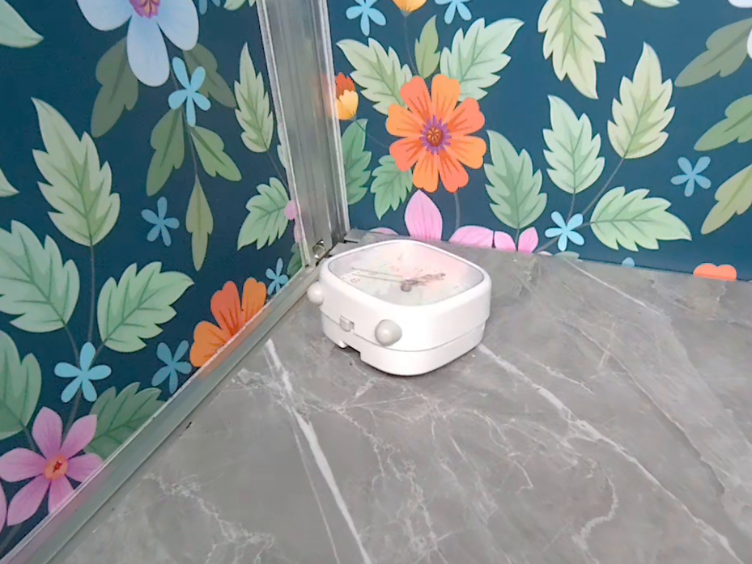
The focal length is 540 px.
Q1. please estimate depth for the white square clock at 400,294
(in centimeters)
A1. 31.7 cm

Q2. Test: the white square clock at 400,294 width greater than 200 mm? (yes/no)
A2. no

